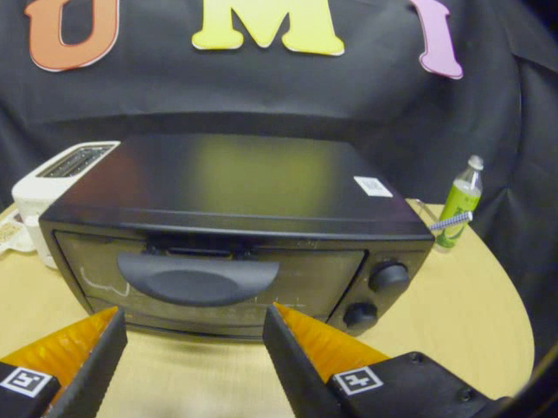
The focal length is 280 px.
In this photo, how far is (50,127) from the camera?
53.8cm

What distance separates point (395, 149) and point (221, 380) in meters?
0.75

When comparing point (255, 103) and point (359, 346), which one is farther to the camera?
point (255, 103)

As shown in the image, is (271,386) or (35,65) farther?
(35,65)

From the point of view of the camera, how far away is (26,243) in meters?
0.34

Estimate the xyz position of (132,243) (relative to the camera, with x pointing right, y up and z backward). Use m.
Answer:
(-0.102, -0.029, -0.177)

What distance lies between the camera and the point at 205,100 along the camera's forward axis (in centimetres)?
60.3

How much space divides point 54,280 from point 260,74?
65.2cm

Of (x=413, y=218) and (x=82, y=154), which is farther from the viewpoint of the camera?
(x=82, y=154)

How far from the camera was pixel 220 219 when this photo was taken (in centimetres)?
19.1

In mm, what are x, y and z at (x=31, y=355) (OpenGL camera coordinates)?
(-90, -71, -61)

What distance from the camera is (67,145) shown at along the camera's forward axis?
57.7 centimetres

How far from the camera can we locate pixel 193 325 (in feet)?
0.82

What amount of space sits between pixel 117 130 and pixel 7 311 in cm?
55.6

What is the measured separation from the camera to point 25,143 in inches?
21.19

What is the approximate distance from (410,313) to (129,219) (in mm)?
394

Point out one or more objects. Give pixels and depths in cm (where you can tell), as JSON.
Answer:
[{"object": "black toaster oven", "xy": [232, 235], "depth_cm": 18.1}, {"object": "green bottle", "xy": [458, 205]}, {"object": "white slot toaster", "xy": [54, 187], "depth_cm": 25.6}]

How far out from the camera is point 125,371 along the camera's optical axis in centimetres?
22.2
